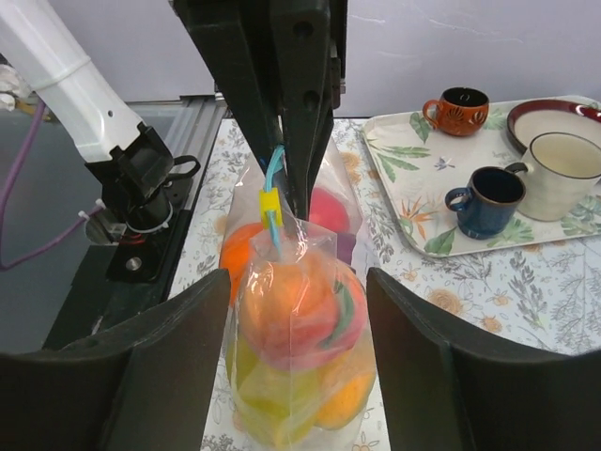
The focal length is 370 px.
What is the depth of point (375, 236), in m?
0.504
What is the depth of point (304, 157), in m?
0.185
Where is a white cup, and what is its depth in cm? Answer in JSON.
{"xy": [568, 173], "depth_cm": 46.5}
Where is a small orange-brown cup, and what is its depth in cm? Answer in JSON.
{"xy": [460, 110], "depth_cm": 57.8}
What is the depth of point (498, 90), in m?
0.684
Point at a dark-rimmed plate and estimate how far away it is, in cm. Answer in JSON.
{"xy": [554, 116], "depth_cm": 63.6}
